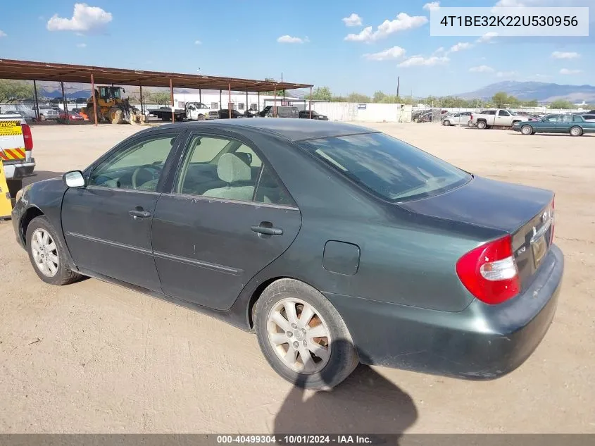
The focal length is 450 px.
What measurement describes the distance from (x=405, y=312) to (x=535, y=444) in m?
0.96

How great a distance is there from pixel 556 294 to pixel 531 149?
1797 centimetres

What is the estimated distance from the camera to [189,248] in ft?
10.2

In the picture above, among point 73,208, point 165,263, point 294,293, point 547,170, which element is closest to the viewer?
point 294,293

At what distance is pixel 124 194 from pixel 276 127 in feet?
4.35

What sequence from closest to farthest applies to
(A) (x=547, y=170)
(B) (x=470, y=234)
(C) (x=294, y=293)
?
(B) (x=470, y=234)
(C) (x=294, y=293)
(A) (x=547, y=170)

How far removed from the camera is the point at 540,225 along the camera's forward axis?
8.62 ft

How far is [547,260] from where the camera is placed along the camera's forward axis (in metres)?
2.78

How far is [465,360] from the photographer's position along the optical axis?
2234 mm

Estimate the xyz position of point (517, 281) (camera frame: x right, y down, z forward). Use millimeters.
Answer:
(1128, 299, 2305)

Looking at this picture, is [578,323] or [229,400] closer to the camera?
[229,400]

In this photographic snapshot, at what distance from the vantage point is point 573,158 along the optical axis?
14.9 m

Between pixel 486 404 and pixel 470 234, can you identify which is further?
pixel 486 404

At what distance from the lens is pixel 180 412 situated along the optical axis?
103 inches

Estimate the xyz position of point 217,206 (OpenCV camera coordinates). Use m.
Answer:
(-0.53, -0.11, 3.01)

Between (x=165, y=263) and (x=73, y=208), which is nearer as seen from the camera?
(x=165, y=263)

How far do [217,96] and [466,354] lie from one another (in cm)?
7493

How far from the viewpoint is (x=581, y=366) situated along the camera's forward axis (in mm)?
2965

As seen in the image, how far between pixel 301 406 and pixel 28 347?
2100 millimetres

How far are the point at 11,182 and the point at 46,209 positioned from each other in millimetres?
6160

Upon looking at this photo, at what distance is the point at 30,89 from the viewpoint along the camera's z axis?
79875 millimetres

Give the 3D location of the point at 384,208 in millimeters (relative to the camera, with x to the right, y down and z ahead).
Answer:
(474, -76, 2443)

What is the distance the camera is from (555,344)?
323cm
